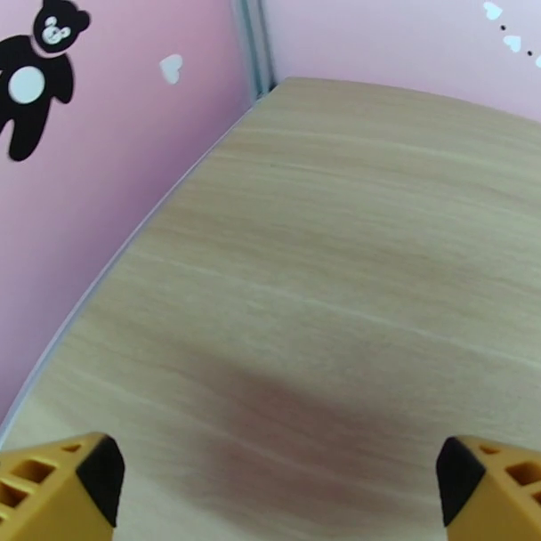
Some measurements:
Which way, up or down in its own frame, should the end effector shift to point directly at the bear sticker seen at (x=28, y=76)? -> For pointing at the bear sticker seen at (x=28, y=76), the required vertical shift in the end effector's frame is up.
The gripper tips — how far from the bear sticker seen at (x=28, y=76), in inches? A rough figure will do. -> About 12 inches from the bear sticker seen at (x=28, y=76).
